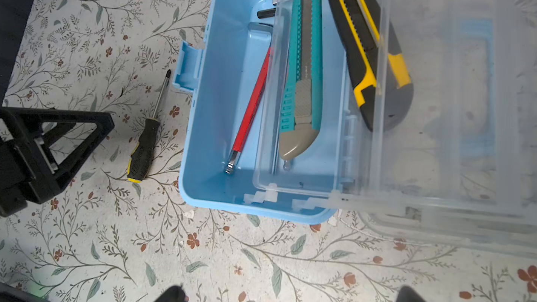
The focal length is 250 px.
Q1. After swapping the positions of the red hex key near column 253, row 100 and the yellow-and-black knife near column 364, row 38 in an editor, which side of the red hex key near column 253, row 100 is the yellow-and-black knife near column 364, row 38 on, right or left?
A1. left

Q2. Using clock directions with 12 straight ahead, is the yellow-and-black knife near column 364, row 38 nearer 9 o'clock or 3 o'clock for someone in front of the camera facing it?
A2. 9 o'clock

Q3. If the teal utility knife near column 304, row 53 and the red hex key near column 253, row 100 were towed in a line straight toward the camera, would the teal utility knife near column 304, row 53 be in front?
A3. yes

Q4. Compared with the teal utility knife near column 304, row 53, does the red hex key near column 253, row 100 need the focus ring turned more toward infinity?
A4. yes

